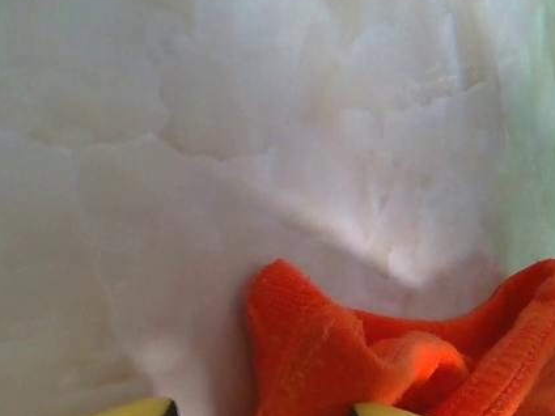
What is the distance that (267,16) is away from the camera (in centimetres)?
11.3

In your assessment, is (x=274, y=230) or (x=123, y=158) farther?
(x=274, y=230)

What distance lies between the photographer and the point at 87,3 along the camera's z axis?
0.084 m

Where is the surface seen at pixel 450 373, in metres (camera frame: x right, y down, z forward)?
(0.047, 0.045, 0.138)

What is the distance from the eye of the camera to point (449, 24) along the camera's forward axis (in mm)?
172

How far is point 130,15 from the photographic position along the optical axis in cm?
8.9

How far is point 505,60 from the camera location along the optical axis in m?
0.206

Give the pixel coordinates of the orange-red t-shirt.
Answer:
[412, 357]

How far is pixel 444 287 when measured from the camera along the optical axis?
181 millimetres

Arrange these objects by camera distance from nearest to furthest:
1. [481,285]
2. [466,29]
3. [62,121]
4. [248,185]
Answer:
[62,121]
[248,185]
[466,29]
[481,285]

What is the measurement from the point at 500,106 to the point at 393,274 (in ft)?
0.307

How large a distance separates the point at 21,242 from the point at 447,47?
0.476ft

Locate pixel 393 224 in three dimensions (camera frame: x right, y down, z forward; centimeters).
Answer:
(3.4, 0.5, 15.5)

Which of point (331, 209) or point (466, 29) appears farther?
point (466, 29)

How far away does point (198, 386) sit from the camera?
10.4 centimetres

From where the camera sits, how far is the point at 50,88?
8.0 cm

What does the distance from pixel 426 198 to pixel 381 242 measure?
2.8 centimetres
